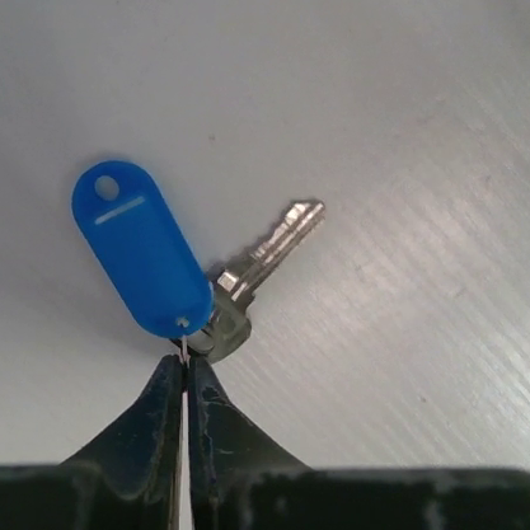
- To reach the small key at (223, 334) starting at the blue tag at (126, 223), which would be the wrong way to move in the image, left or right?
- left
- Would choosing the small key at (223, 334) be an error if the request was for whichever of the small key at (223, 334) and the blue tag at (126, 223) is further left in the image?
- yes
